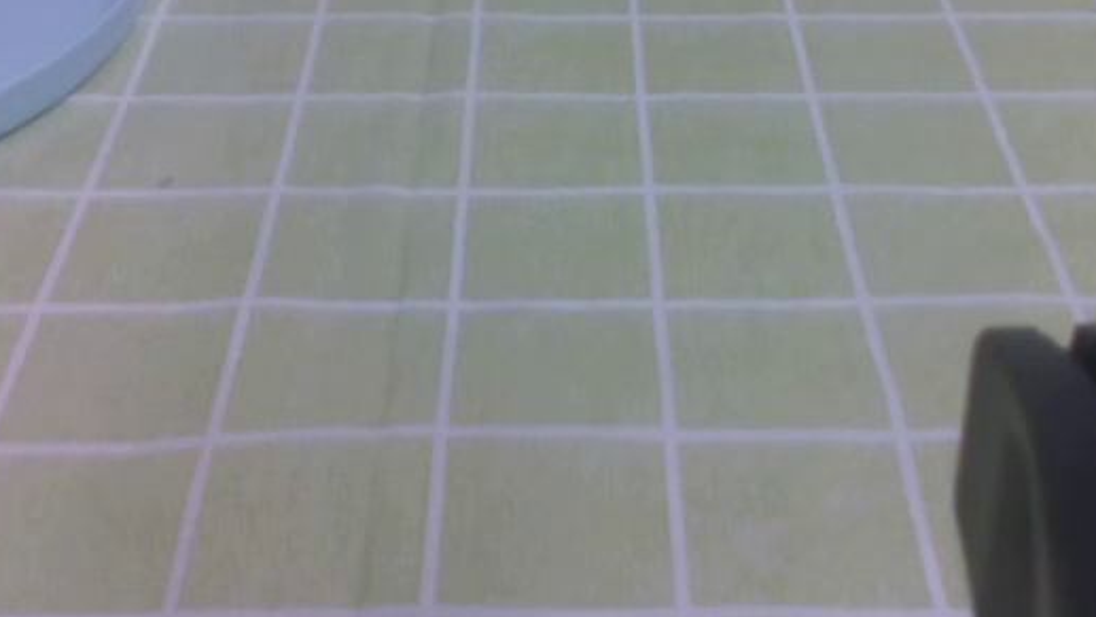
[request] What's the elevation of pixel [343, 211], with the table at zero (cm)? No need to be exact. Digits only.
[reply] 0
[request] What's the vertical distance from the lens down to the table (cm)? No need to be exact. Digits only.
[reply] 23
